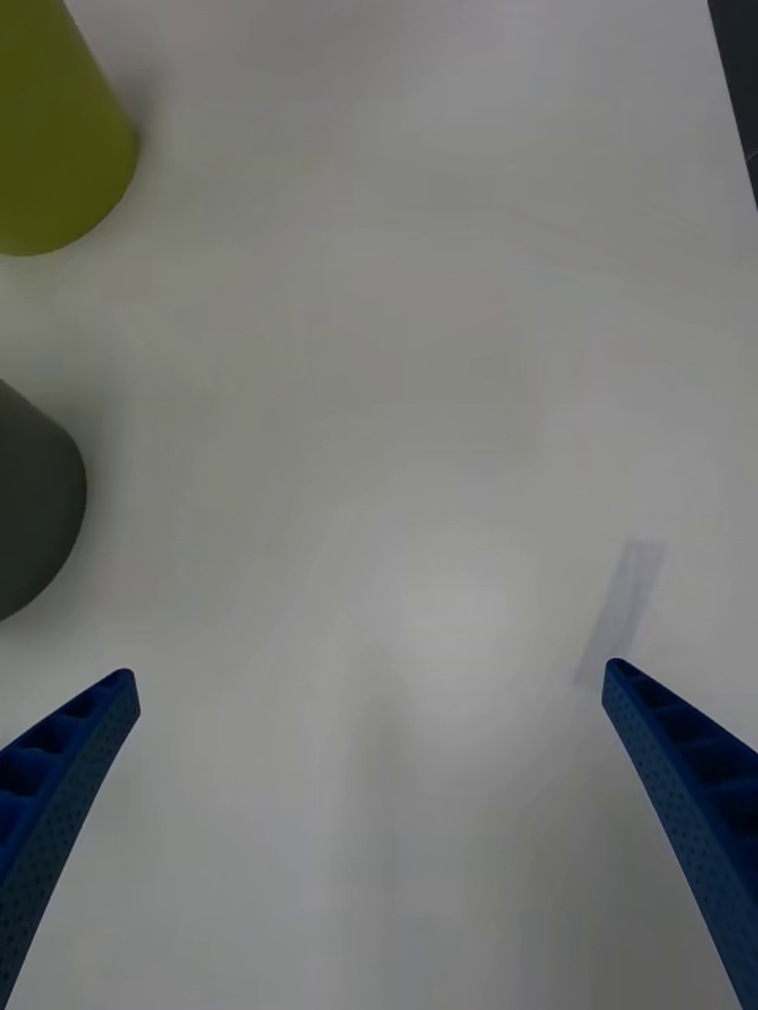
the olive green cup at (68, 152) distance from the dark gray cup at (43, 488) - 249mm
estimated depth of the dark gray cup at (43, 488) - 368mm
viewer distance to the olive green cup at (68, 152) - 434mm
